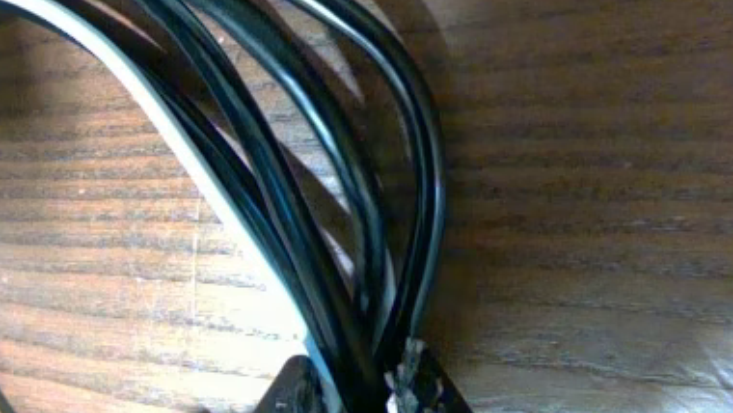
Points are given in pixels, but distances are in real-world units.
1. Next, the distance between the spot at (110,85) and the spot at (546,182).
Roughly 3 inches.
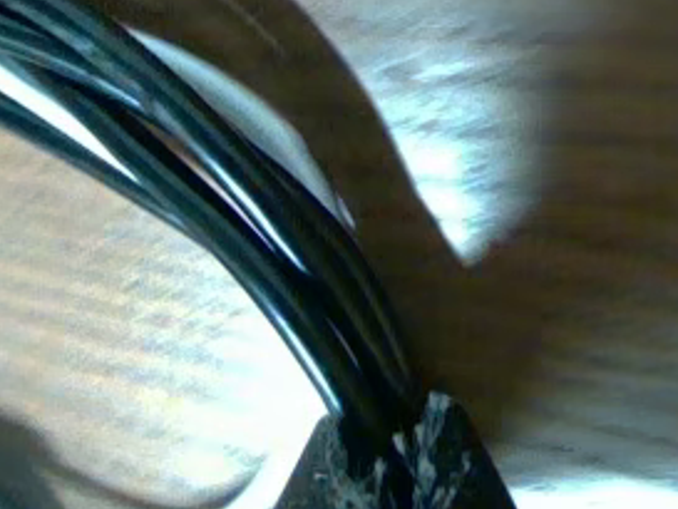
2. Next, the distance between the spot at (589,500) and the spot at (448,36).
Roughly 2 inches.
